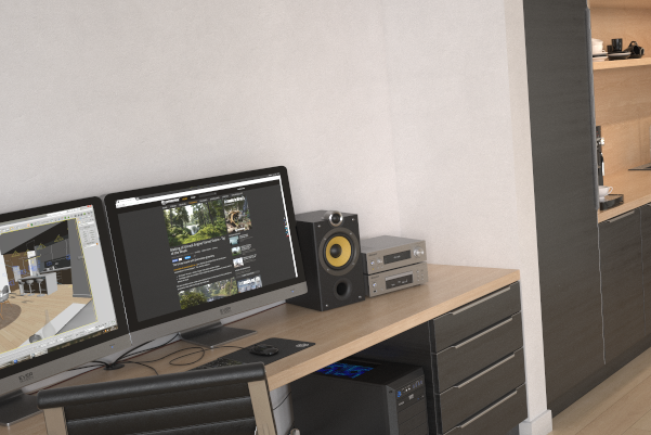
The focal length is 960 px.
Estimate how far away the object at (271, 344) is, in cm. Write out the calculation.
Edge pixels: (207, 365), (314, 344)
Physical size ≈ 34.0 cm
Apparent size = √((314 − 207)² + (365 − 344)²) = 109 px
Depth = focal length × physical size ÷ apparent size = 960 × 34.0 ÷ 109 = 299.4 cm
